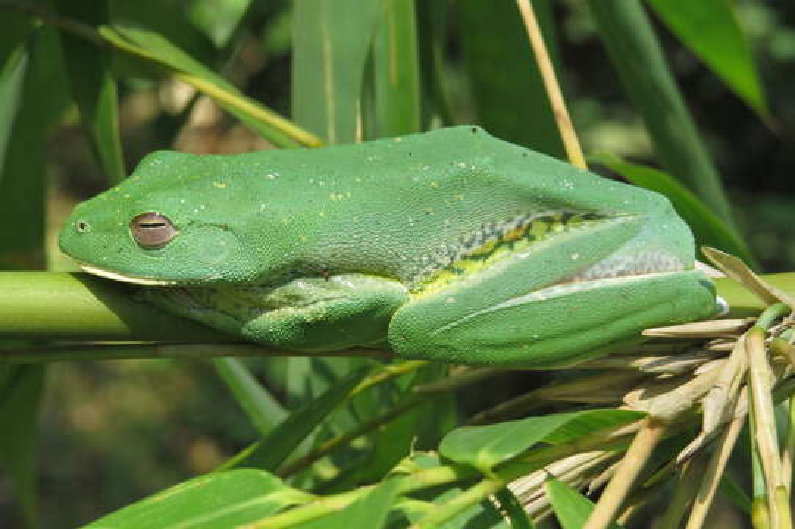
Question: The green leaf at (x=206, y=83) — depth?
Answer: Approx. 9.3 in

